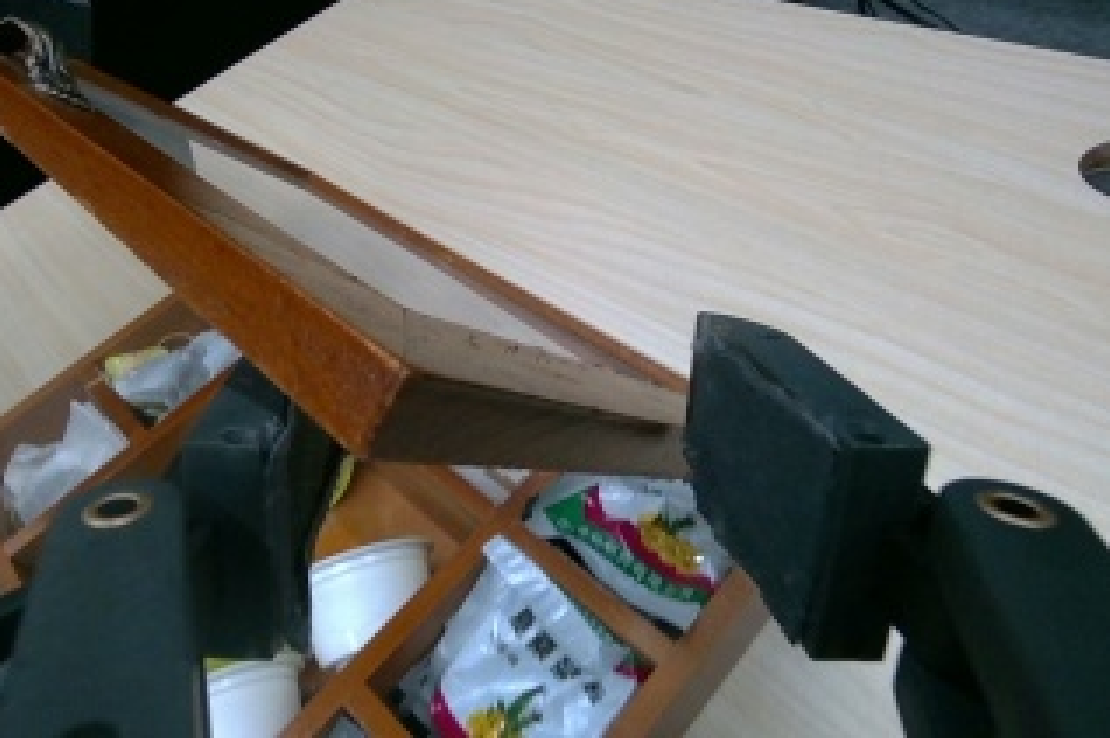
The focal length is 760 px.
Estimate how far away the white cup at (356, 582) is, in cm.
22.6
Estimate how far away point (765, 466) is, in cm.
7.9
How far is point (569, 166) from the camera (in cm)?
42.3
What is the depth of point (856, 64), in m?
0.43
